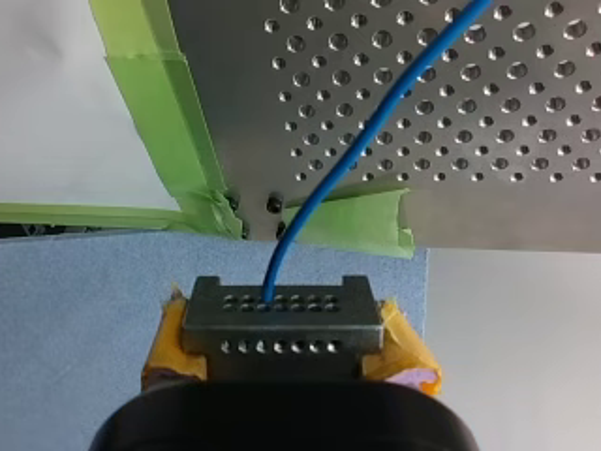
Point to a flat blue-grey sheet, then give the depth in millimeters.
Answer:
(12, 303), 472 millimeters

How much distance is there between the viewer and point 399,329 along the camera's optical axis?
0.401 ft

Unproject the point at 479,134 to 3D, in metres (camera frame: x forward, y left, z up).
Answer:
(0.304, -0.094, 0.048)

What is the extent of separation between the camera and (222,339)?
11.5 cm

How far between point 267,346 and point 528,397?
2.237ft

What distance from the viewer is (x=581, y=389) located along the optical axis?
654 millimetres

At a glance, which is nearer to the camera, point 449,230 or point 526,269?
point 449,230

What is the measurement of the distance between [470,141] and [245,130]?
12.4cm

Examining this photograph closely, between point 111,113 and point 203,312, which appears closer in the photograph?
point 203,312

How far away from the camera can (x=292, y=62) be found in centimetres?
28.4

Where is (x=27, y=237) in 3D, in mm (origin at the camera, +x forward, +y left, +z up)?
(439, 217, -10)

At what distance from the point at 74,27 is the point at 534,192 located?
26.5 cm

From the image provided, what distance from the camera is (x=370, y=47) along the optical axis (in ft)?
0.892

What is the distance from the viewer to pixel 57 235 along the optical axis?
0.437 metres

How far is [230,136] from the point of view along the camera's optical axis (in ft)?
1.085

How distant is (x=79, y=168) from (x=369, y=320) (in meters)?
0.311

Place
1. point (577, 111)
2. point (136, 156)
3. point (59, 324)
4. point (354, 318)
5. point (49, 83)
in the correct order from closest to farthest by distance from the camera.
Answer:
point (354, 318) → point (577, 111) → point (49, 83) → point (136, 156) → point (59, 324)

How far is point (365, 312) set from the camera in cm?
11.9
